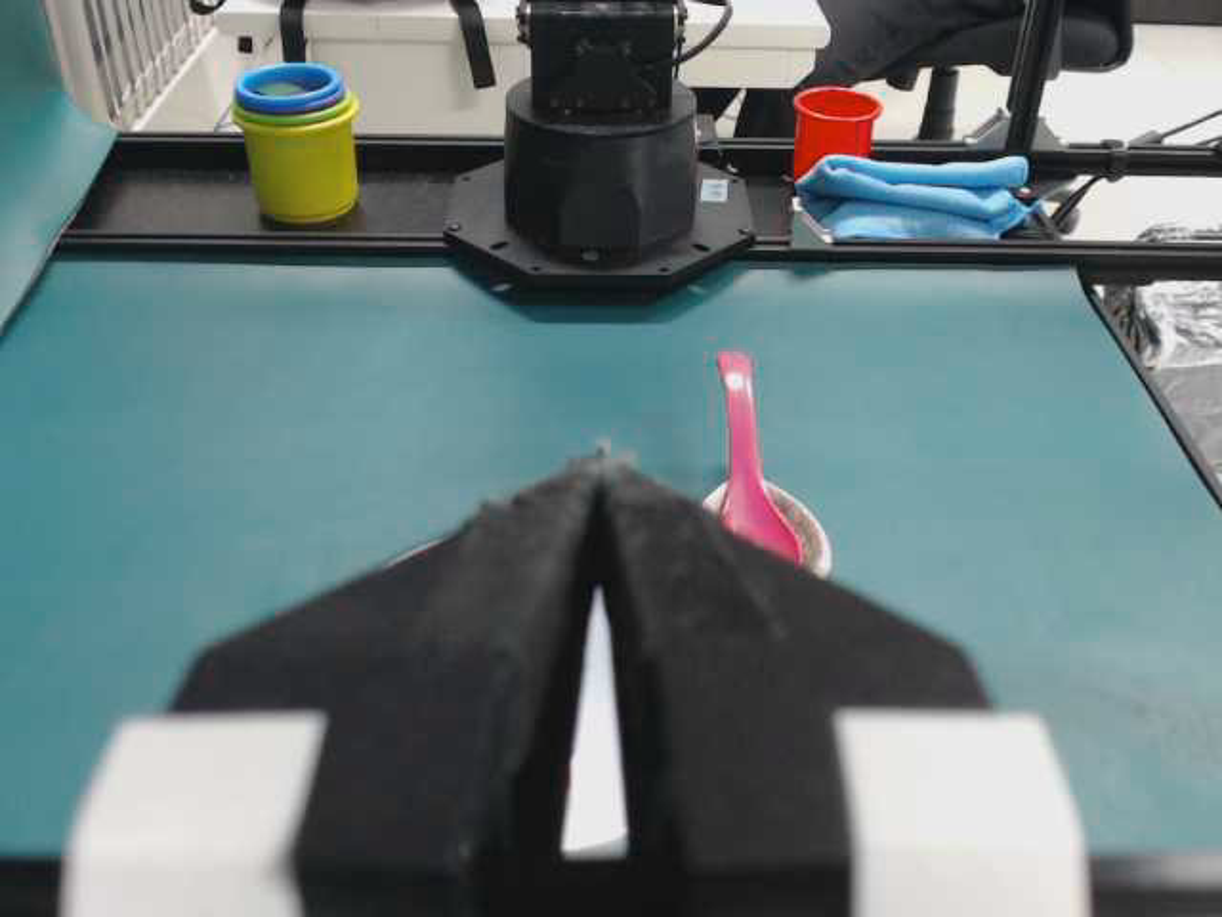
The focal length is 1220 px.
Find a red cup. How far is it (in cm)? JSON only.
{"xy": [835, 127], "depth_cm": 89.0}
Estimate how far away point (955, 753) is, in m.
0.062
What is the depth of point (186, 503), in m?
0.586
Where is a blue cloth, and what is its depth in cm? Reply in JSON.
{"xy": [917, 197], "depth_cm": 86.7}
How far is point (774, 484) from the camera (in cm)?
61.2
